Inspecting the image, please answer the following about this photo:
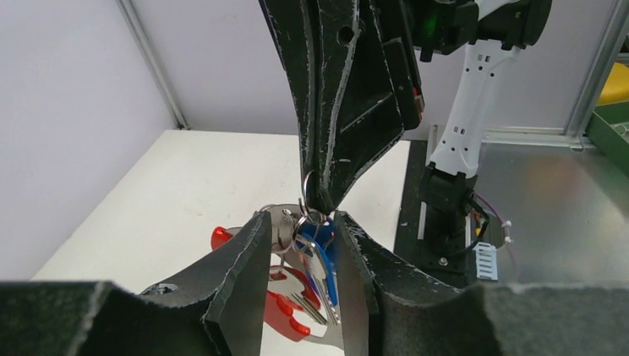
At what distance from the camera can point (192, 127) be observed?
1.110 metres

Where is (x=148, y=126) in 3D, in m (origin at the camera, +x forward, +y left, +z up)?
(0.994, 0.456, 0.141)

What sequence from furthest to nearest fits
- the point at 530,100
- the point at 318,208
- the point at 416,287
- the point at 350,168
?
the point at 530,100, the point at 350,168, the point at 318,208, the point at 416,287

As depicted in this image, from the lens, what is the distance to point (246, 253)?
9.9 centimetres

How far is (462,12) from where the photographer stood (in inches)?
11.14

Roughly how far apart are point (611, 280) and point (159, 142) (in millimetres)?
1033

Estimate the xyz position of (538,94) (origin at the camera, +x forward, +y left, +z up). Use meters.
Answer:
(0.752, -0.460, 0.172)

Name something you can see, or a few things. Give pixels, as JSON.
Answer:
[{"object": "blue key", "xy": [323, 255]}, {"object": "red clip", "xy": [288, 310]}]

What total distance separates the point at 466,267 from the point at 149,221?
25.29 inches

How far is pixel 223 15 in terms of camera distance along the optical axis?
2.705 feet

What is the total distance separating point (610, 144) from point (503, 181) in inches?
8.39

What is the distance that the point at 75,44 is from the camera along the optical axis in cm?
76.4

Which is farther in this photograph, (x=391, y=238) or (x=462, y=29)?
(x=391, y=238)

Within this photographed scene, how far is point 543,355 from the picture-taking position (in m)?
0.030

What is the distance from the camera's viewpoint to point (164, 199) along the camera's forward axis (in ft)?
2.762

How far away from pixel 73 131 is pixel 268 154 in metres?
0.433

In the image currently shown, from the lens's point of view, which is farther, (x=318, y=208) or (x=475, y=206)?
(x=475, y=206)

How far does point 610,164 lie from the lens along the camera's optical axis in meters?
0.716
